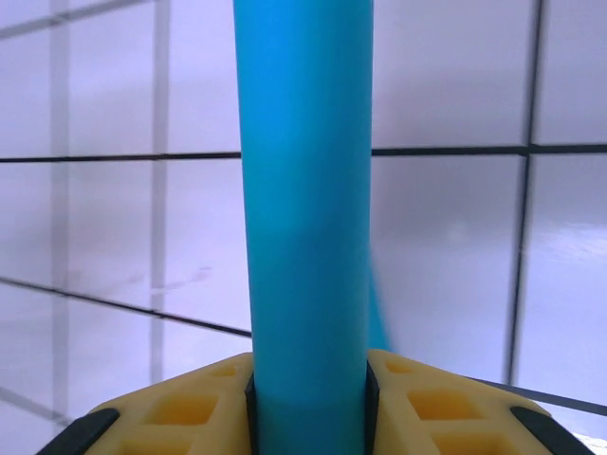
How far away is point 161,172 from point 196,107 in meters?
0.046

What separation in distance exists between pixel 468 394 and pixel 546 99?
132 mm

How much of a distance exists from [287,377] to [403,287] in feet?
0.389

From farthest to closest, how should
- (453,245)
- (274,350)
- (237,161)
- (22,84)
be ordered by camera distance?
(22,84) > (237,161) > (453,245) > (274,350)

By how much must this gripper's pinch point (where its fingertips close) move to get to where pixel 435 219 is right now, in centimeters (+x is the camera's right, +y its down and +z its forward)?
(5.7, -4.0, 7.3)

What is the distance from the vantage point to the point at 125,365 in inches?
10.08

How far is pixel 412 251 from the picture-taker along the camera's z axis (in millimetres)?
172

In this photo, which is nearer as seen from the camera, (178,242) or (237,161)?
(237,161)

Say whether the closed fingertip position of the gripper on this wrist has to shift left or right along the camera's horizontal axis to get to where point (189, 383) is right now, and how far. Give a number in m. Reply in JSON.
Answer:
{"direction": "left", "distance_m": 0.024}

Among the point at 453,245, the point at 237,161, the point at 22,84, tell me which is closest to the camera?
the point at 453,245

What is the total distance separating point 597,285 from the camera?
5.61 inches

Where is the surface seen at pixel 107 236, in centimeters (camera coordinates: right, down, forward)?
(-13.5, 0.3, 25.7)

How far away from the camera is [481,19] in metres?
0.155

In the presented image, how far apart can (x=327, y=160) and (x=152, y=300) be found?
0.219 m

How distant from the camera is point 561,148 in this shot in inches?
5.72

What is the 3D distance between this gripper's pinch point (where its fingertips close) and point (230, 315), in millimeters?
131

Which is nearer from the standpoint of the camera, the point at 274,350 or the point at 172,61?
the point at 274,350

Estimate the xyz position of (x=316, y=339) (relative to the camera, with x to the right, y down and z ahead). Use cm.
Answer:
(0.2, 1.9, 6.5)

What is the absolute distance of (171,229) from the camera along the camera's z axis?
232 millimetres

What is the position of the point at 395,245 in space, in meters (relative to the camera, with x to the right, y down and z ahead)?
(0.043, 0.006, 0.175)

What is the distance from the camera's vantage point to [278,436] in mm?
69

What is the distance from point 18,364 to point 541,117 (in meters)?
0.403

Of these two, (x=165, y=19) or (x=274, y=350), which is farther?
(x=165, y=19)

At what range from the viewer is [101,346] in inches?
10.47

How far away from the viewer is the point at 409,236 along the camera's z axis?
0.564 ft

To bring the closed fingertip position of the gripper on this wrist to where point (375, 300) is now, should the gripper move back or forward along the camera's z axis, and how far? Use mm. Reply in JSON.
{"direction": "forward", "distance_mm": 87}

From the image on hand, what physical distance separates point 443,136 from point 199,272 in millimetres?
153
